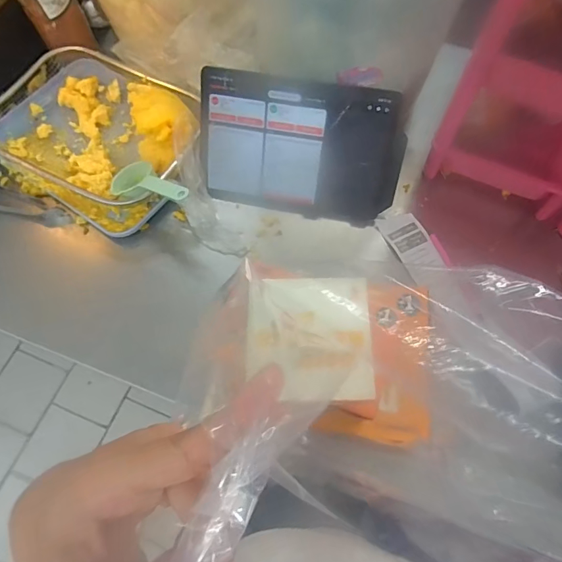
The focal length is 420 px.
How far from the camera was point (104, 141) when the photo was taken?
61.9cm

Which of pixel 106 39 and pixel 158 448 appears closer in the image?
pixel 158 448

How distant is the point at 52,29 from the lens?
614mm

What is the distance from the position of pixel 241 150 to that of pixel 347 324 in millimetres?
309

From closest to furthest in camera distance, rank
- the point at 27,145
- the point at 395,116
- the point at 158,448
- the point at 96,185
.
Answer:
1. the point at 158,448
2. the point at 395,116
3. the point at 96,185
4. the point at 27,145

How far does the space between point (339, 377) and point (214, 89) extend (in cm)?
38.6

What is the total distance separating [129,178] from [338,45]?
35.2 centimetres

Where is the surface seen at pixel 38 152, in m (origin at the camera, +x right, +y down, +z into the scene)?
(-0.355, -0.189, 0.613)

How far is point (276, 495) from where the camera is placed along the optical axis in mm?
406

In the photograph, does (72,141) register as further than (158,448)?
Yes

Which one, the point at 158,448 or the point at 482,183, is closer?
the point at 158,448

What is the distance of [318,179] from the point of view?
55.6 centimetres

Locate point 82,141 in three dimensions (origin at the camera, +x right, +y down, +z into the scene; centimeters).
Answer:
(-29.5, -20.8, 62.2)

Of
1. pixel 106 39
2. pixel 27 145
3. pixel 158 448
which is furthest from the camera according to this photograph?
pixel 106 39

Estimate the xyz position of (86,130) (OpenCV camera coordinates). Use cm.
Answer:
(-29.0, -22.5, 62.3)

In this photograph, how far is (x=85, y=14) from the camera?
681mm

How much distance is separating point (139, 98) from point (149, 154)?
7.9 cm

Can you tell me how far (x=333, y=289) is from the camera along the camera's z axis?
1.245 feet

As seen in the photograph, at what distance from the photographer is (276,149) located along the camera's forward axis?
54.5 cm

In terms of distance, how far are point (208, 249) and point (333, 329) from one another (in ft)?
0.88

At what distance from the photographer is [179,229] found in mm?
575

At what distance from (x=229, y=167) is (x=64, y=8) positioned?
34.3cm

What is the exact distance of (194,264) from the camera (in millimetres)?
574
